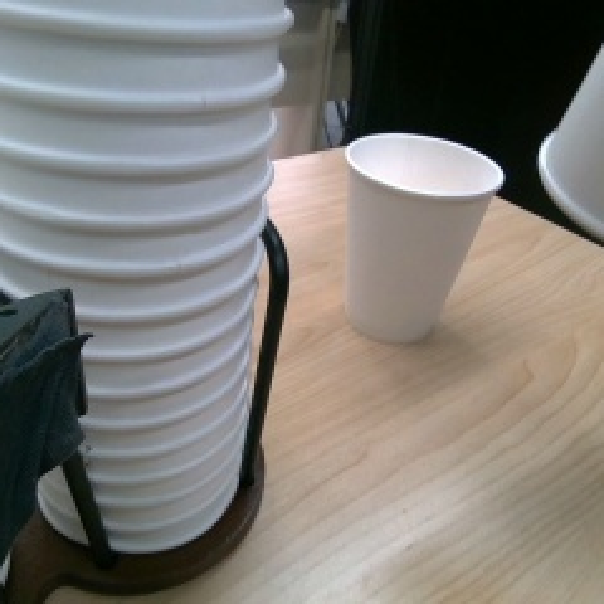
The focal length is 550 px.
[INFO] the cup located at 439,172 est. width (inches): 2.7
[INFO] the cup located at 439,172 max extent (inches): 4.9
